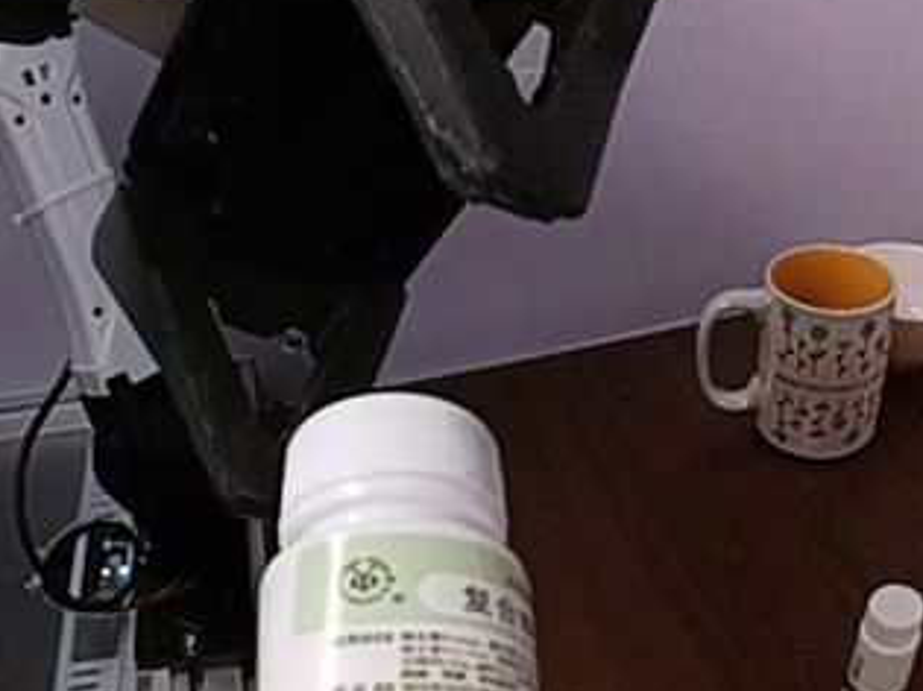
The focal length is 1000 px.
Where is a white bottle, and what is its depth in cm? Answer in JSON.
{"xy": [394, 683], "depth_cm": 8.2}
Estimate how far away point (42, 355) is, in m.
0.764
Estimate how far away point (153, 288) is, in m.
0.173
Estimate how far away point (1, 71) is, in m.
0.483
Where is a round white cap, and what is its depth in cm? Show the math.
Pixel: (376, 434)
Edge pixels: (286, 469), (500, 463)
Apparent span = √((500 − 286)² + (469 − 463)²) = 214 px
True span ≈ 2.4 cm
Depth = focal length × true span ÷ apparent span = 1000 × 2.4 ÷ 214 = 11.2 cm
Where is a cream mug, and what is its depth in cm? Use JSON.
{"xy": [804, 420], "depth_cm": 59.1}
